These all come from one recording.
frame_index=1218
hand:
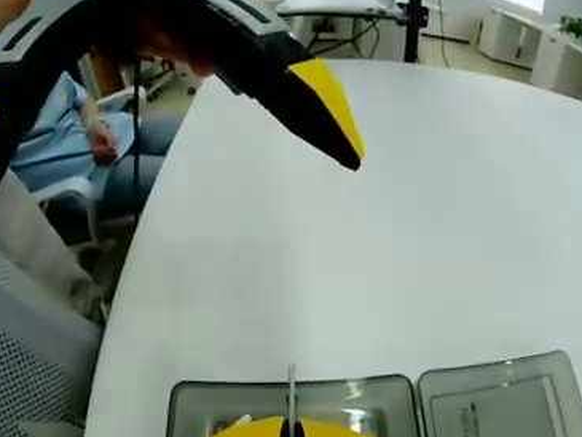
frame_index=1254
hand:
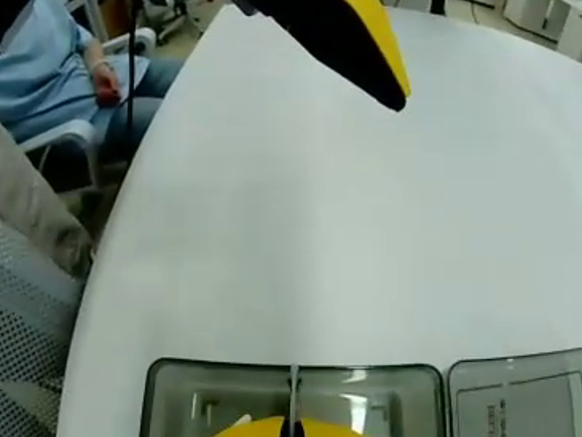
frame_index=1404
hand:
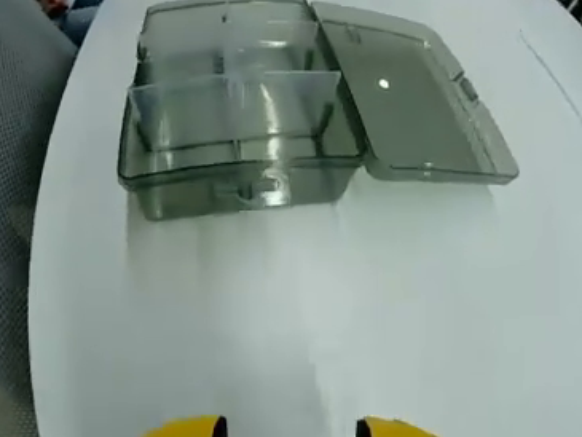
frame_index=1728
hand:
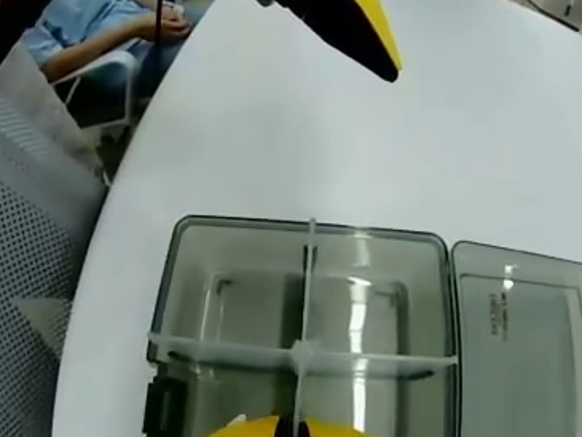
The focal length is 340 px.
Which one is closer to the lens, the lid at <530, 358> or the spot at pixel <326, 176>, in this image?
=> lid at <530, 358>
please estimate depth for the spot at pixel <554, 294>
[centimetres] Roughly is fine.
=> 14
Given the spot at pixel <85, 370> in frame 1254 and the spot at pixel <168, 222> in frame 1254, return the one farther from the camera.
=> spot at pixel <168, 222> in frame 1254
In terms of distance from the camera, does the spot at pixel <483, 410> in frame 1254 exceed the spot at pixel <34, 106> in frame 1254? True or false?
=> False
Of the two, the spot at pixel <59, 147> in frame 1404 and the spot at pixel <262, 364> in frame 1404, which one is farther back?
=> spot at pixel <59, 147> in frame 1404
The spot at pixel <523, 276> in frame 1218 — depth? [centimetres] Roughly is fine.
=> 23
